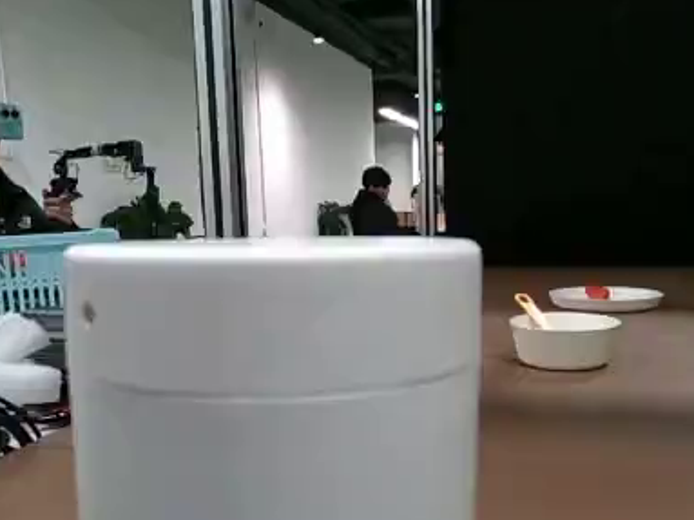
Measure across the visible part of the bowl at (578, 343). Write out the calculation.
True size: about 10.2 cm
Opposite edges: (515, 341), (613, 341)
Size in pixels = 613 - 515 = 98 px
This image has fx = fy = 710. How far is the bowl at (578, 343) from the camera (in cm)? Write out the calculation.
Depth = focal length * true size / size in pixels = 710 * 10.2 / 98 = 73.9 cm
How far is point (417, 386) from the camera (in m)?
0.09
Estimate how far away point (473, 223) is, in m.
1.92
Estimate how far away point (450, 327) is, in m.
0.09
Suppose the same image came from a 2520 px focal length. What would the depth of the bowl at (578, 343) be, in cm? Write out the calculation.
Depth = focal length * true size / size in pixels = 2520 * 10.2 / 98 = 262.3 cm
